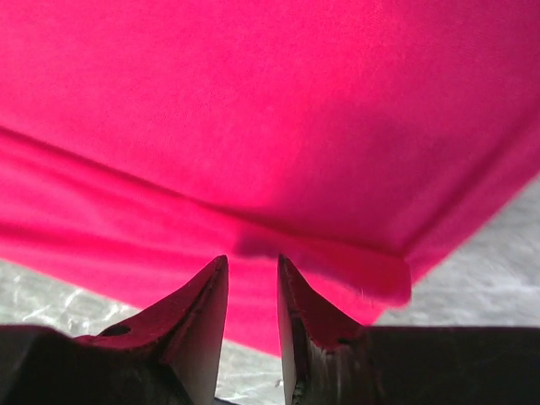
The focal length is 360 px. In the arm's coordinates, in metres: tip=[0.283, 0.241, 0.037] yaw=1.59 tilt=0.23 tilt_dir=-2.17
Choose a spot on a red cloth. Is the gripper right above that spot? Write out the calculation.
Red cloth: at (145, 138)
Spot straight below the gripper: (262, 226)
Offset right in the picture ≈ -0.049 m
Offset up in the picture ≈ 0.039 m
Picture right, in the arm's axes = (cos(yaw), sin(yaw)) = (cos(1.59), sin(1.59)) = (-0.019, 1.000)
Picture up, in the arm's axes = (-sin(yaw), cos(yaw)) = (-1.000, -0.019)
Move = offset right × picture right + offset up × picture up = -0.049 × (-0.019, 1.000) + 0.039 × (-1.000, -0.019) = (-0.038, -0.050) m
New position = tip + move = (0.283, 0.241) + (-0.038, -0.050) = (0.245, 0.191) m
Length of the move = √((-0.038)² + (-0.050)²) = 0.063 m
Lined up (within 0.02 m)? 0.063 ≥ 0.02, so no
